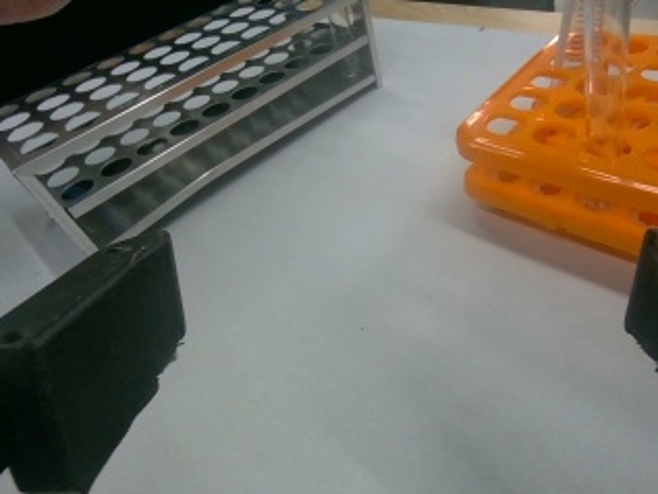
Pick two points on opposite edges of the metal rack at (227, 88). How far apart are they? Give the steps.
Physical span ~ 23.8 cm
Edge pixels: (28, 188), (370, 33)
Span in the image = sqrt((370 - 28)**2 + (188 - 33)**2) = 375 px
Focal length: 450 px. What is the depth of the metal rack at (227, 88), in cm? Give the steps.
Depth = focal length * physical span / span in the image = 450 * 23.8 / 375 = 28.6 cm
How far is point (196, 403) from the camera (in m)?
0.189
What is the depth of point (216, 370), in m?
0.199
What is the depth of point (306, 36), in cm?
31.2
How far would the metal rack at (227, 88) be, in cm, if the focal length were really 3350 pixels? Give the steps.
Depth = focal length * physical span / span in the image = 3350 * 23.8 / 375 = 212.6 cm
